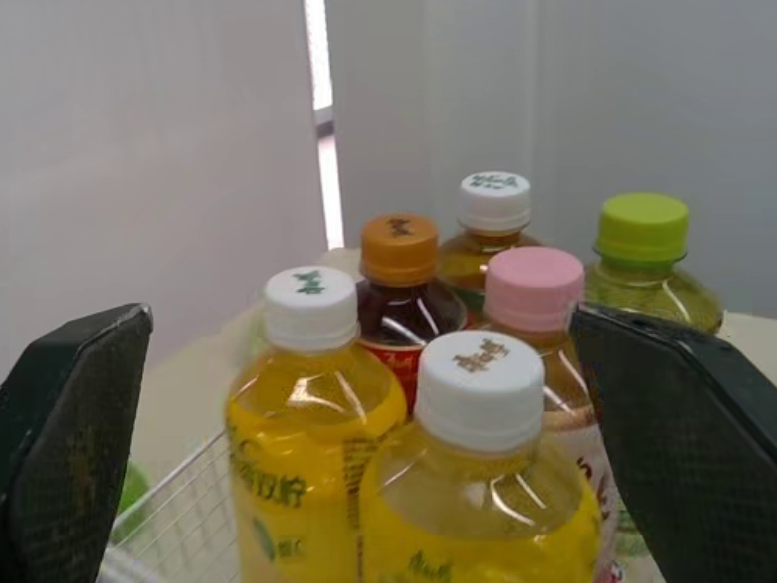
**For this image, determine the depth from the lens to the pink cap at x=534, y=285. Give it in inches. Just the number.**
7.7

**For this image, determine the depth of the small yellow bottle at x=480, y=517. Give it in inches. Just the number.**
5.8

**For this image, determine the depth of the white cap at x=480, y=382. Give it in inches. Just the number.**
5.8

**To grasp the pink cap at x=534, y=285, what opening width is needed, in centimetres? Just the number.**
3.1

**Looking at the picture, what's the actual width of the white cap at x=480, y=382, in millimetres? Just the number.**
30

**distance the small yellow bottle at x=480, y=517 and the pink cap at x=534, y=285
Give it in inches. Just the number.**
3.1

